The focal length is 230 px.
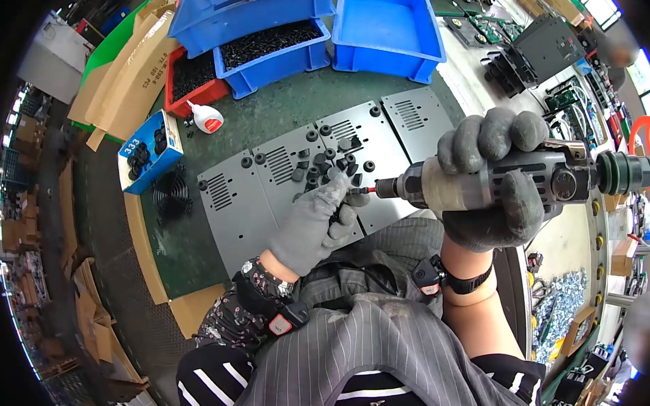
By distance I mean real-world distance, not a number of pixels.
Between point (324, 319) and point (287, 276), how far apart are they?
0.231 ft

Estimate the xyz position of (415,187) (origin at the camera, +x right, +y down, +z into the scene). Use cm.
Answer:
(6.7, -1.2, 15.7)

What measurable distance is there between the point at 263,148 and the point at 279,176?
0.058m

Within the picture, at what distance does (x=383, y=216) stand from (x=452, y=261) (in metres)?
0.135

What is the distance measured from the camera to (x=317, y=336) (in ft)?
0.747

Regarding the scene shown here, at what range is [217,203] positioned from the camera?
0.351 meters

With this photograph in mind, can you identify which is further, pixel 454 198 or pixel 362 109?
pixel 362 109

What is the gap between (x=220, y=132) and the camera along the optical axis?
37.5 cm

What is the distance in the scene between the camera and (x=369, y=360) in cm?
19.8

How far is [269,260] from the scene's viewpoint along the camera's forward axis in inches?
9.75

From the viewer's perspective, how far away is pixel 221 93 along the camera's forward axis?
0.379 metres

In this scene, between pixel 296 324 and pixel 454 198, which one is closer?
pixel 454 198

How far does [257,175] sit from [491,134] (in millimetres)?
325

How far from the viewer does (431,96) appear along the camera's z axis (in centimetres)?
36.0

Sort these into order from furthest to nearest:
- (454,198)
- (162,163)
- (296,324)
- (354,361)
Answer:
1. (162,163)
2. (296,324)
3. (354,361)
4. (454,198)

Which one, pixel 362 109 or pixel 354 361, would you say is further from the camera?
pixel 362 109

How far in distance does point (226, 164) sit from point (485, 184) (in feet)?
1.204

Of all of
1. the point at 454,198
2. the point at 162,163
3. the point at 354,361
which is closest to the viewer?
the point at 454,198

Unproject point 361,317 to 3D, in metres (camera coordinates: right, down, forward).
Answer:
(0.039, 0.125, 0.220)

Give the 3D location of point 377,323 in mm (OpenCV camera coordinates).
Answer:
(57, 133, 216)

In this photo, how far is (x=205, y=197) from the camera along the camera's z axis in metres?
0.353

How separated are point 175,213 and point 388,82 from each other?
474 millimetres

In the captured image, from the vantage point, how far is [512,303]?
14.75 inches
